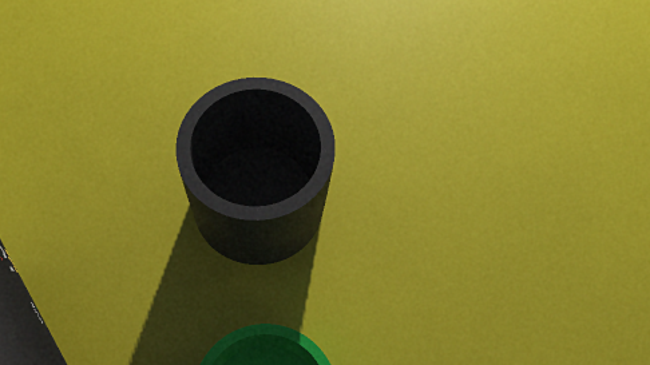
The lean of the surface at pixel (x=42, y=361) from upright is 26°.
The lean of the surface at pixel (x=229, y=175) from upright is 90°.
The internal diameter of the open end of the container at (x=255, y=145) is 1.6 inches.
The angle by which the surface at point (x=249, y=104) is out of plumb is 1°.
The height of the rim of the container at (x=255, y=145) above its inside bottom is 1.6 inches.
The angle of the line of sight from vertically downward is 24°.
